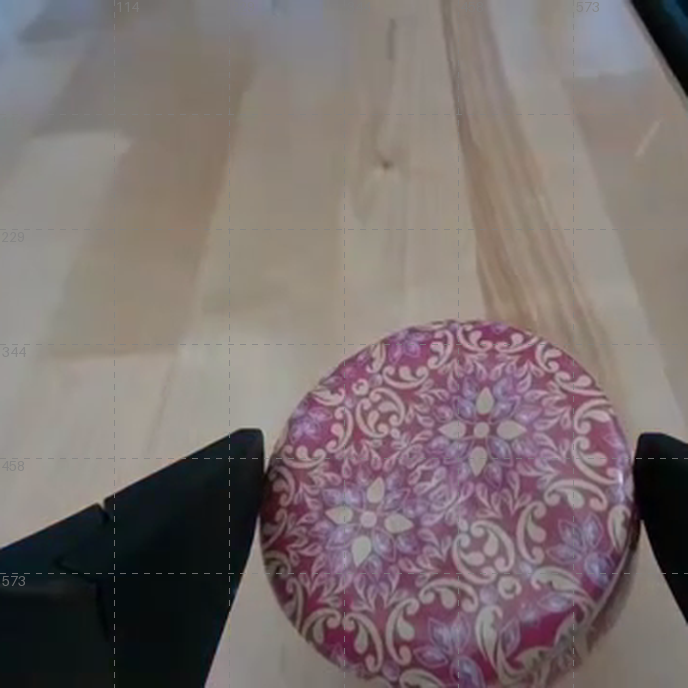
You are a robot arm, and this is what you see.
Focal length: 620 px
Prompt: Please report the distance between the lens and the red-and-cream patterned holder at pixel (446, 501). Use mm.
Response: About 96 mm from the camera.

